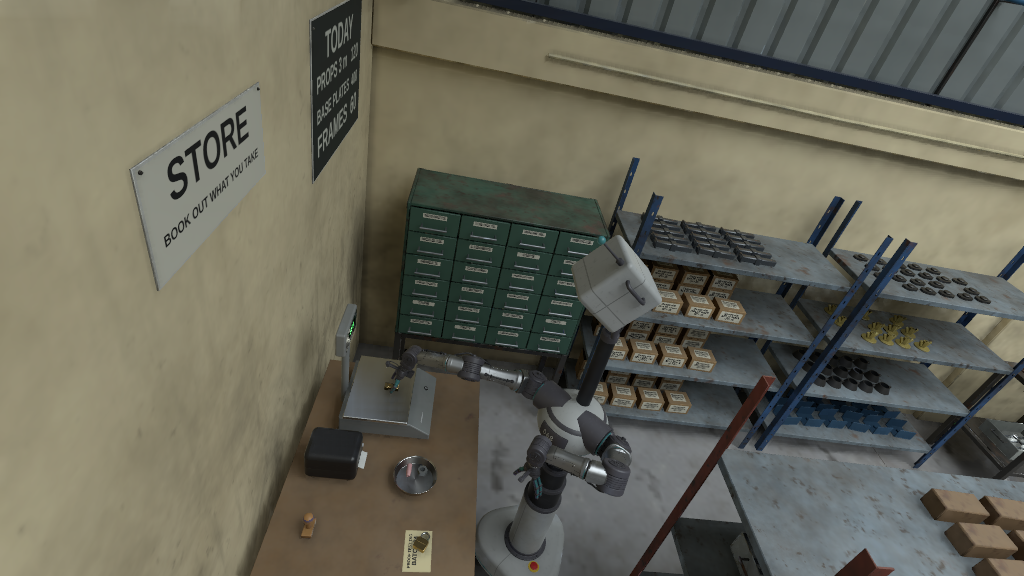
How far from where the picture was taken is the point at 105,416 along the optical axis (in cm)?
77.9

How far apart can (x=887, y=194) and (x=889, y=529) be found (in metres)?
2.187

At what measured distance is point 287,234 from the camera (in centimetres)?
153.9

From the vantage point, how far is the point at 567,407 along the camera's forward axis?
5.812 feet

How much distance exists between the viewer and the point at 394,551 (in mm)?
1598

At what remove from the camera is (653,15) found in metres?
2.436

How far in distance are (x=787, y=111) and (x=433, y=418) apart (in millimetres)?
2242

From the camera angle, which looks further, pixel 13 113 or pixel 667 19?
pixel 667 19

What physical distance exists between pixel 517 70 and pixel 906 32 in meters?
1.902

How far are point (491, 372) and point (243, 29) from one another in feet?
4.021

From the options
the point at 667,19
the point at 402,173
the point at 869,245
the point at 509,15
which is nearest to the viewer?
the point at 509,15

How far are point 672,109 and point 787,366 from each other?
178.6cm

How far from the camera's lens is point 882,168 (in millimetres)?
2828

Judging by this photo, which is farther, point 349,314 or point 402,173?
point 402,173

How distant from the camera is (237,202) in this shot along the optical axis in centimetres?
113.3

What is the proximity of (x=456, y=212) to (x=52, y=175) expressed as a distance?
1.802 meters

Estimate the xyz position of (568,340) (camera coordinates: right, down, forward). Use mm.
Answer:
(308, 286, 2826)

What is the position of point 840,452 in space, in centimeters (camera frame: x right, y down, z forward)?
(222.9, 111.6, 351.6)

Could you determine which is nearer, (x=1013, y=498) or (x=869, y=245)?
(x=1013, y=498)

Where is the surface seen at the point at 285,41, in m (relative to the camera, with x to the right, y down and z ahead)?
(-0.563, -0.613, 1.288)

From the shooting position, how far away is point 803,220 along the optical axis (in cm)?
300.0

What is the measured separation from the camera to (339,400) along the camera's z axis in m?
2.022

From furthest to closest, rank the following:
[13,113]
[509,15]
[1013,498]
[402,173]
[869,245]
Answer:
1. [869,245]
2. [402,173]
3. [509,15]
4. [1013,498]
5. [13,113]
